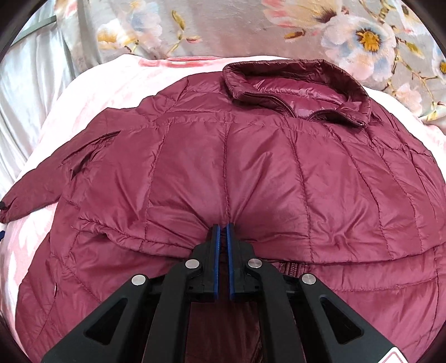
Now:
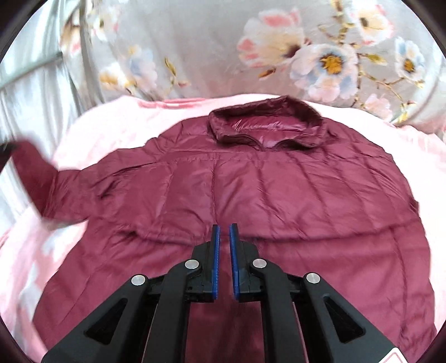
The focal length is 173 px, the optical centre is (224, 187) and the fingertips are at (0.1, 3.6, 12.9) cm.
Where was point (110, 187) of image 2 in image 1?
[88, 159]
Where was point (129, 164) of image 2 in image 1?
[115, 127]
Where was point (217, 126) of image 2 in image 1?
[234, 82]
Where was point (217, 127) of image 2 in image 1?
[235, 83]
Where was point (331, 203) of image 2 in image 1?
[384, 206]
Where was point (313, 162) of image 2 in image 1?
[358, 144]
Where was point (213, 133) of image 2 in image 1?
[228, 91]
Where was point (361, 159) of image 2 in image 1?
[407, 153]
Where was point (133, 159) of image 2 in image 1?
[121, 120]
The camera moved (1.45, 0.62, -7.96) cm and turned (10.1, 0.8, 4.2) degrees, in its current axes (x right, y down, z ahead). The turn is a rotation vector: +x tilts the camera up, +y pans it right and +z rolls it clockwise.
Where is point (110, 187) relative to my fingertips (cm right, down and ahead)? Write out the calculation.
Same point in image 1: (88, 159)
Lens distortion: too large to triangulate
Depth by eye ≈ 25.4 cm
Right of the camera ≈ -19.8 cm
Down from the camera ≈ 0.0 cm
Offset = (right, down, depth) - fingertips = (-19.8, 0.0, 25.4) - (0.1, 3.6, 12.9) = (-19.9, -3.6, 12.5) cm
Between the fingers? no
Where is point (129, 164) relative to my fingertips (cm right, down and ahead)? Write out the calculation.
Same point in image 1: (115, 127)
Lens distortion: too large to triangulate
Depth by eye ≈ 29.0 cm
Right of the camera ≈ -18.0 cm
Down from the camera ≈ -4.5 cm
Offset = (right, down, depth) - fingertips = (-18.0, -4.5, 29.0) - (0.1, 3.6, 12.9) = (-18.1, -8.1, 16.1) cm
Between the fingers? no
